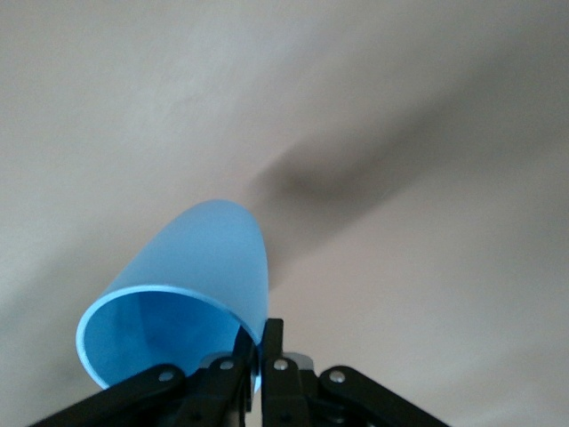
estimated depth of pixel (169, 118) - 32 centimeters
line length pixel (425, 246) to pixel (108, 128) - 33 centimeters
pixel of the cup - (183, 284)
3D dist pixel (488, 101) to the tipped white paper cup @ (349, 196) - Tipped white paper cup not found
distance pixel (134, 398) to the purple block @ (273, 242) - Not in the image
